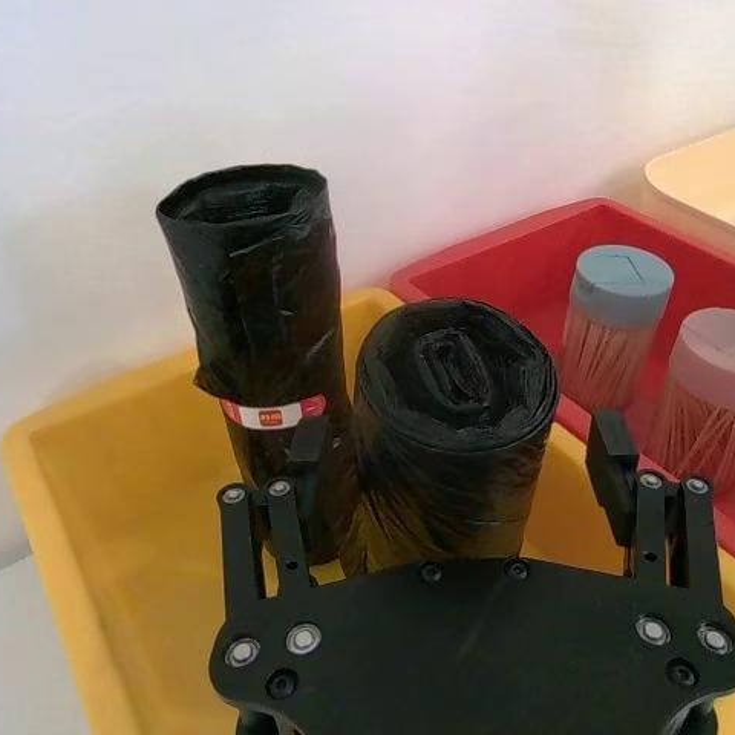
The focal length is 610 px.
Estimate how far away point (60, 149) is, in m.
0.200
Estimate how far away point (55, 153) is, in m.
0.200
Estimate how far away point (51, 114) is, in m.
0.194
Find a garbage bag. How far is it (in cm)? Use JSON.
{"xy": [248, 230], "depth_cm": 16.4}
